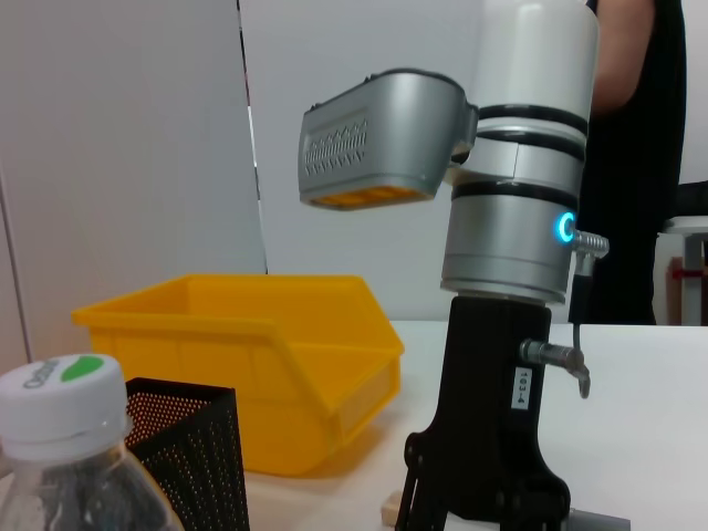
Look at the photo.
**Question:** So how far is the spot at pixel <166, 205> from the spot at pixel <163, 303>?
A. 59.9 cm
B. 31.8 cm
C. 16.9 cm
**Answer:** C.

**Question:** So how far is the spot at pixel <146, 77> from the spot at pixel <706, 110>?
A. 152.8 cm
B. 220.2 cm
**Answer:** B.

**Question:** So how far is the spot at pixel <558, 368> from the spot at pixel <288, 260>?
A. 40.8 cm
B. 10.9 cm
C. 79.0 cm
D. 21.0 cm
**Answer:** A.

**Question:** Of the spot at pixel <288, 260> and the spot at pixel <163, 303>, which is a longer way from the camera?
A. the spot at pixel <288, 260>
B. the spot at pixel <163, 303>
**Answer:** A.

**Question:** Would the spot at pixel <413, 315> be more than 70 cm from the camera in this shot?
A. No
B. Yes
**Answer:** B.

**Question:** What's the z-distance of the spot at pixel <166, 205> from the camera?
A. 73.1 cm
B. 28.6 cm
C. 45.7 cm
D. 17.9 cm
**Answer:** A.

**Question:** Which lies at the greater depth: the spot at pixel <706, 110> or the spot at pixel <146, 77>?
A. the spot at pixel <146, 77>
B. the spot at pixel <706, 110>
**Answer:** B.

